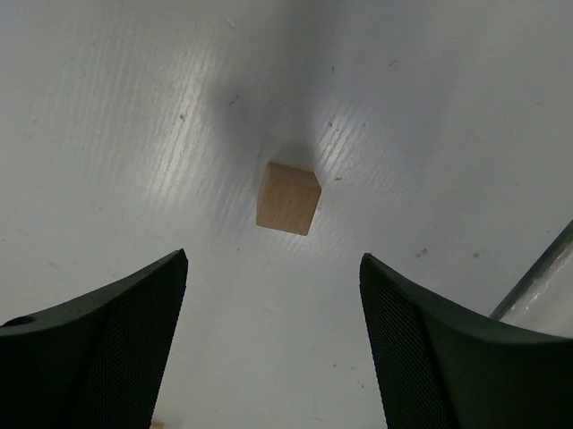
Please determine whether the loose tan block at (288,198) is closer to the camera than the spot at (552,279).
Options: No | Yes
=> Yes
What's the range from the camera to the spot at (415,40)?
Options: 27 cm | 18 cm
=> 18 cm
Need to know if the spot at (64,245) is further from the camera than the spot at (42,90).
Options: Yes | No
=> Yes
Depth of the spot at (282,19) from the viewer?
Options: 34 cm | 18 cm
=> 18 cm
What's the depth of the spot at (86,314) in this frame?
Options: 27 cm | 15 cm | 8 cm
=> 8 cm
What's the spatial distance between the spot at (64,245) and the loose tan block at (288,198)?
Options: 15 cm | 10 cm | 24 cm | 38 cm
=> 15 cm
Quick one: depth of the spot at (197,312)?
Options: 6 cm | 52 cm | 25 cm | 13 cm
=> 25 cm
Next, the distance between the spot at (282,19) and the spot at (86,314).
Options: 67 cm | 16 cm | 26 cm | 42 cm
=> 16 cm
